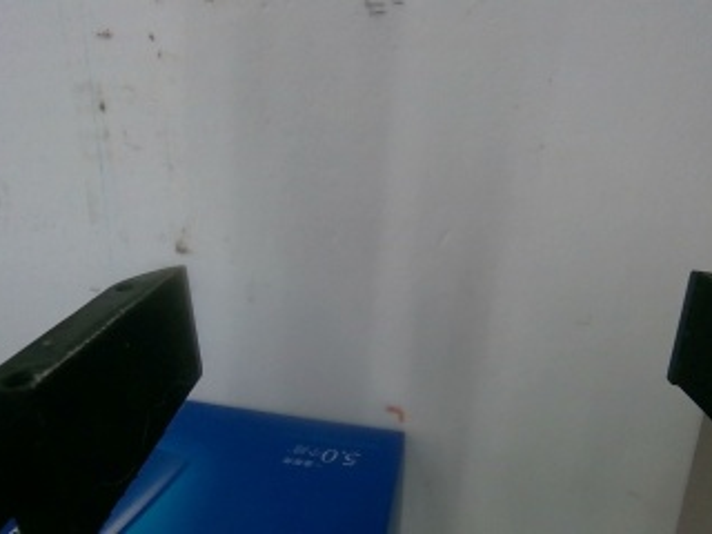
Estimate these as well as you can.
The point at (495, 479) and the point at (528, 139): which of them is farther from the lens?
the point at (495, 479)
Say the depth of the point at (581, 268).
21.0 cm
nearer the camera? the point at (490, 116) or the point at (308, 428)
the point at (490, 116)
Distance from the point at (628, 268) to the point at (581, 268)?
2.0 cm
Estimate the distance from the camera to the point at (628, 268).
20.6 cm
What's the depth to the point at (566, 283)?
21.3 cm
